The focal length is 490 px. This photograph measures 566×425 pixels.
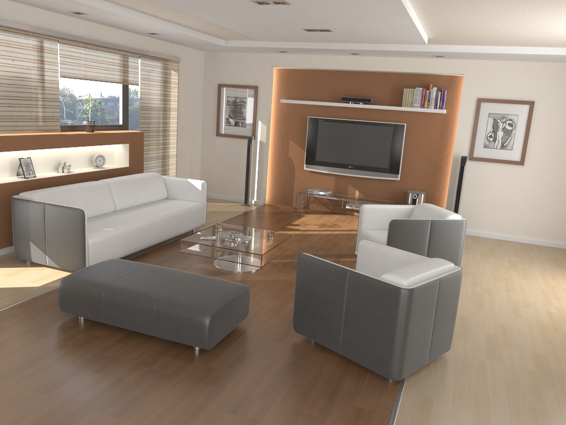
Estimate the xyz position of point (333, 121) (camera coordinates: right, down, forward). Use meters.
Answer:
(0.82, -1.47, 7.95)

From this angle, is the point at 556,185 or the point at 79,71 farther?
the point at 556,185

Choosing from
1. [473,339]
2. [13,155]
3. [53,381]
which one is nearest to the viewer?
[53,381]

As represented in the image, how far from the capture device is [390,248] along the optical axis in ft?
12.5

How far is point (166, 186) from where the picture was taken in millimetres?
6601

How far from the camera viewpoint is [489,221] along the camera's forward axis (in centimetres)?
722

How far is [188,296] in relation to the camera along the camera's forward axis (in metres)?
3.40

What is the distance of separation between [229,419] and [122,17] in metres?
4.49

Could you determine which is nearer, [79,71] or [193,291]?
[193,291]

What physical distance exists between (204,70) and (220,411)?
268 inches

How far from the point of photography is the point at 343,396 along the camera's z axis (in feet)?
9.66

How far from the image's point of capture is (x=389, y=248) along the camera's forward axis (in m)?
3.82

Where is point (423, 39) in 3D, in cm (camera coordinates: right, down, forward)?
(156, -192, 544)

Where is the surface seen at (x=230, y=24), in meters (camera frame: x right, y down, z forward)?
(-0.58, -2.05, 5.35)

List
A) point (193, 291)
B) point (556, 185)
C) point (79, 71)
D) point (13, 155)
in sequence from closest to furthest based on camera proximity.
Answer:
point (193, 291) → point (13, 155) → point (79, 71) → point (556, 185)

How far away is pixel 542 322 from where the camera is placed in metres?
4.25

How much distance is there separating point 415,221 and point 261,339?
2183mm

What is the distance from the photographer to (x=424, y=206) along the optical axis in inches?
218

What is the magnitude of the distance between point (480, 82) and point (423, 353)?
5021mm

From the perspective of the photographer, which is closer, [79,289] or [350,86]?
[79,289]

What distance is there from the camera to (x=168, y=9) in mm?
5173

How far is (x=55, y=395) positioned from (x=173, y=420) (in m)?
0.72

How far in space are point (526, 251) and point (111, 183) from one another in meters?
5.42
